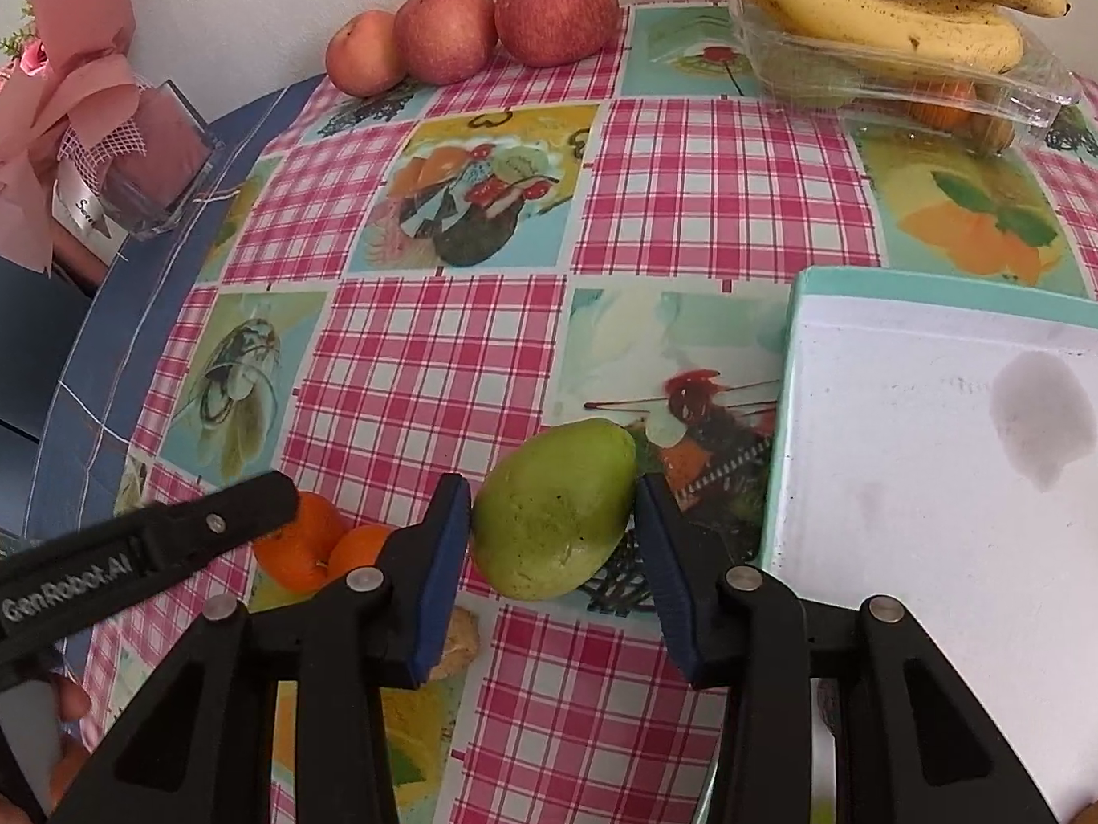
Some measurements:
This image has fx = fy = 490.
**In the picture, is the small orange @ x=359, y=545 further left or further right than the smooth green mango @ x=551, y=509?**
left

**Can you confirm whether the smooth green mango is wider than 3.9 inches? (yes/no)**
No

